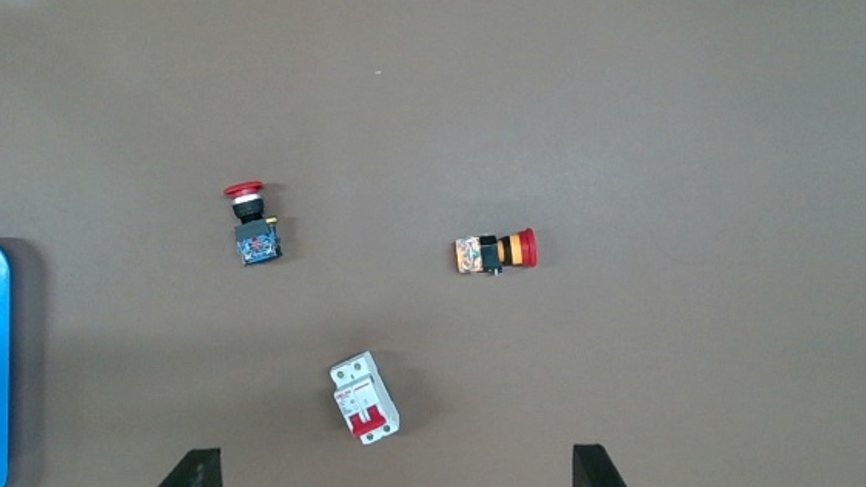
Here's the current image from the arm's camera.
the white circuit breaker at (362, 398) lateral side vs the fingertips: left
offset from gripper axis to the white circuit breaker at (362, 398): left by 0.052 meters, down by 0.125 meters
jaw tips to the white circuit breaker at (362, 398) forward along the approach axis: 0.360 meters
